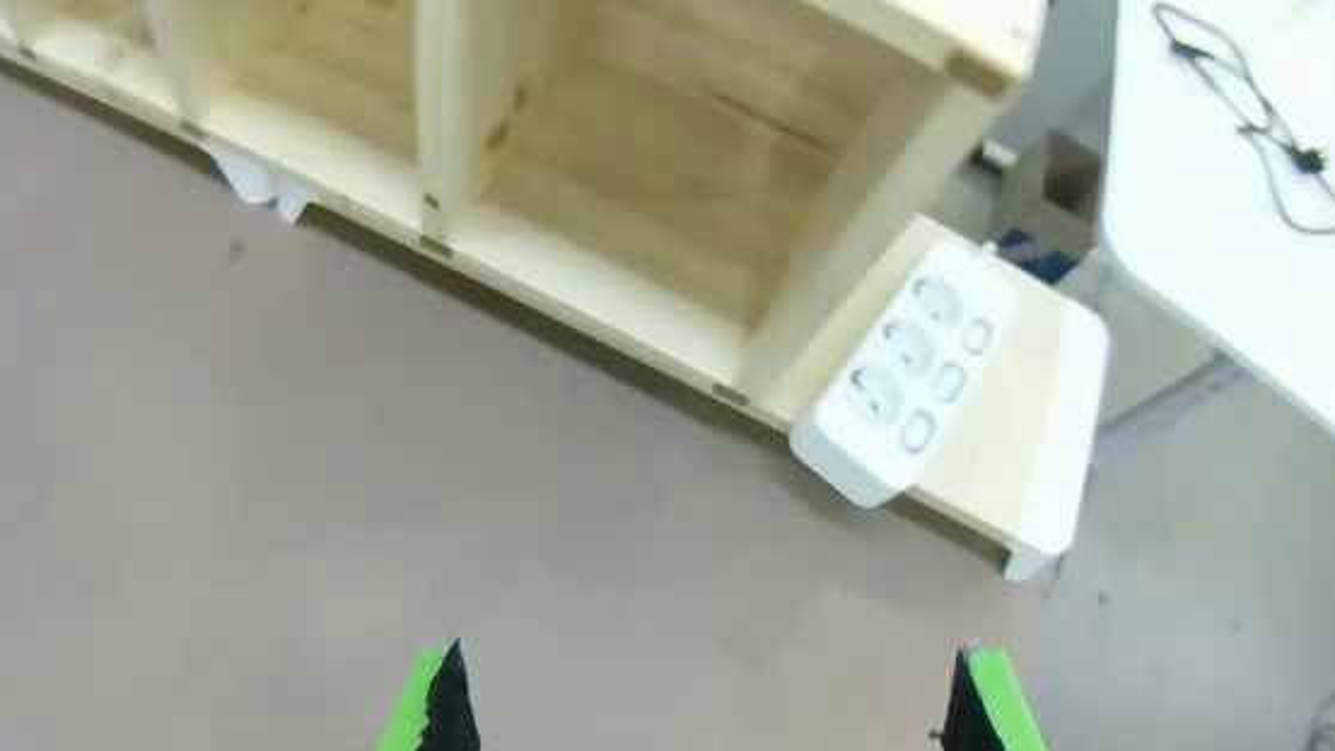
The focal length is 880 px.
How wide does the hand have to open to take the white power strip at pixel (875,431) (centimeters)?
Maybe 7.2cm.

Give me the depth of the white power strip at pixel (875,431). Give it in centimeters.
Roughly 47.3cm.

